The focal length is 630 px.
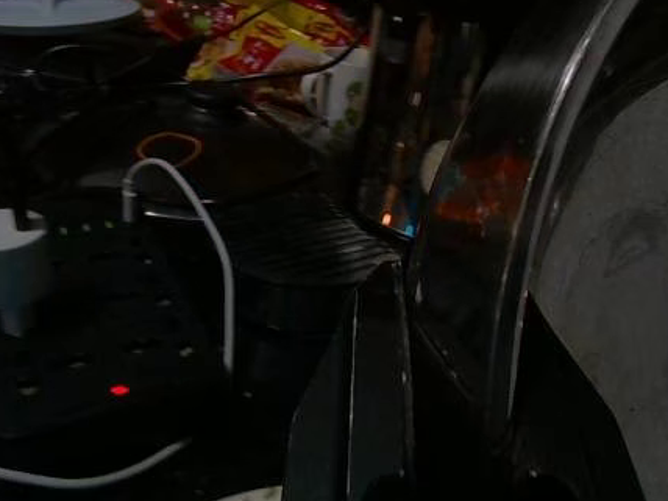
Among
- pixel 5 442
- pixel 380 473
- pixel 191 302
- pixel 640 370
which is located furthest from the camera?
pixel 191 302

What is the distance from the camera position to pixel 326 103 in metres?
0.628

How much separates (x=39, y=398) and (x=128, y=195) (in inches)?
5.41

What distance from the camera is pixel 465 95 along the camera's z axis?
13.67 inches

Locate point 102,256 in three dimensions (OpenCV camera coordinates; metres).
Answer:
(-0.118, 0.002, 0.337)

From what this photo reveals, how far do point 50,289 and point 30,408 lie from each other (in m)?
0.057

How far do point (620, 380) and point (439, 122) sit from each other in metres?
0.251

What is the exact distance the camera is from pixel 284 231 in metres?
0.390

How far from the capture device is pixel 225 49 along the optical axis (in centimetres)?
67.6

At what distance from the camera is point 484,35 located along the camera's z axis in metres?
0.324

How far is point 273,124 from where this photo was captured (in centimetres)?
54.4

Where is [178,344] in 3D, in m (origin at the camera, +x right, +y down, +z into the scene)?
(-0.068, 0.041, 0.292)

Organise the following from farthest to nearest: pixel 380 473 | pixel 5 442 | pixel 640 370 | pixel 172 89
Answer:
pixel 172 89
pixel 5 442
pixel 640 370
pixel 380 473

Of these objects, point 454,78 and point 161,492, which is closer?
point 161,492

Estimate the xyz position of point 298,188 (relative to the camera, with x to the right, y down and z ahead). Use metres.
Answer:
(-0.024, -0.044, 0.444)

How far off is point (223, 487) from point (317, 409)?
21.4 cm

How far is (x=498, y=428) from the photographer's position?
0.068m

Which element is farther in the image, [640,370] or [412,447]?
[640,370]

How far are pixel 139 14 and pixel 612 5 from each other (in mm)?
892

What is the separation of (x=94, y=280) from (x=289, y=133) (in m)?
0.246

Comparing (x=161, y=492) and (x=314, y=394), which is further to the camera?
(x=161, y=492)

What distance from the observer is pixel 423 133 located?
0.368 m

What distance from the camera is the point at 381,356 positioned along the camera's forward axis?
74mm
